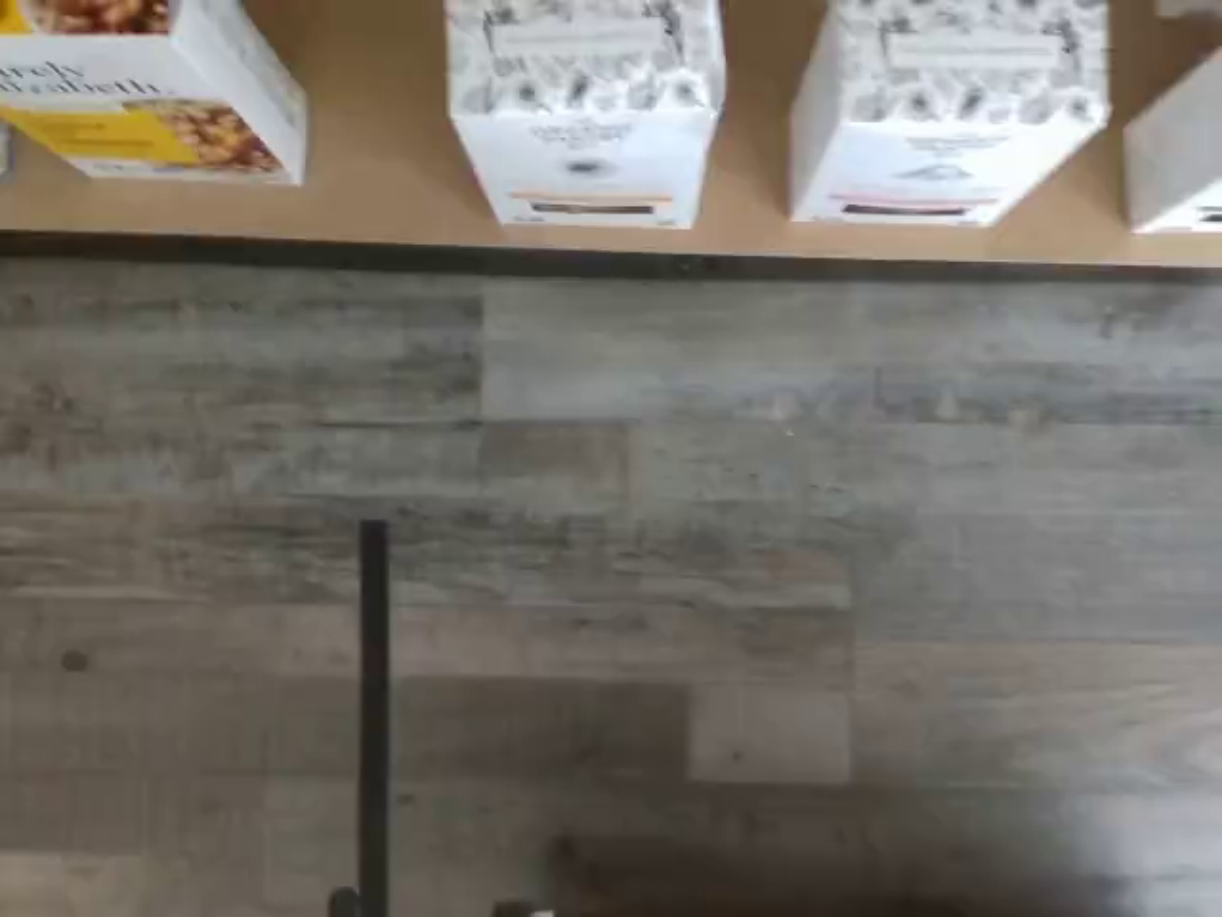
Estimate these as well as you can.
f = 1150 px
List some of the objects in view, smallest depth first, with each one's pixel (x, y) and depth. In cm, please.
white floral box: [564, 111]; 52.3 cm
white floral box: [905, 111]; 52.4 cm
yellow and white box: [117, 88]; 56.0 cm
white floral box: [1171, 149]; 64.0 cm

